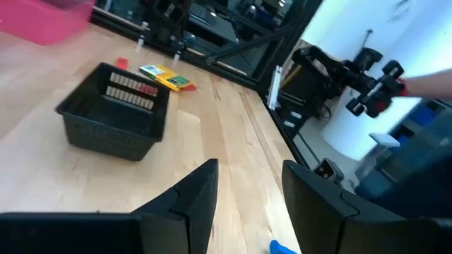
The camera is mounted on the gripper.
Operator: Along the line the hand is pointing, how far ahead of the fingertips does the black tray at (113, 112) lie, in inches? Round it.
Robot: Something like 10 inches.
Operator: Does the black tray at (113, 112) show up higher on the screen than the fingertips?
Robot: Yes.
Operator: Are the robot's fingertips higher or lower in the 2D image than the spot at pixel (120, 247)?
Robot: In the 2D image, the robot's fingertips appear higher than the spot at pixel (120, 247).
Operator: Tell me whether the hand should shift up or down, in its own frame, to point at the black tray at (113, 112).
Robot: The gripper should go down.
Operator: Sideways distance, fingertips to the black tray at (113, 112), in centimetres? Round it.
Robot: Maybe 19 centimetres left.
